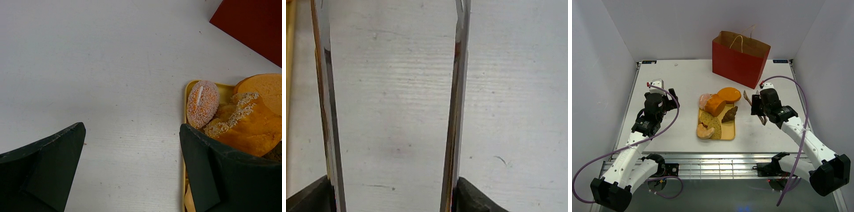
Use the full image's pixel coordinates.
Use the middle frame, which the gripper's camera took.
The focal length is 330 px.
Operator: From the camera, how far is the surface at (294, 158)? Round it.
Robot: Approx. 0.28 m
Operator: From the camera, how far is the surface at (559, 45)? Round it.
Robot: Approx. 0.29 m
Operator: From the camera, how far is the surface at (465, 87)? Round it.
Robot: Approx. 0.29 m
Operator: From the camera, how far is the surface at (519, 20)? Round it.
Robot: Approx. 0.29 m
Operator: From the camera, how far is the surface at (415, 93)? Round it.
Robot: Approx. 0.28 m
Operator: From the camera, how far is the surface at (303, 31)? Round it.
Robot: Approx. 0.28 m
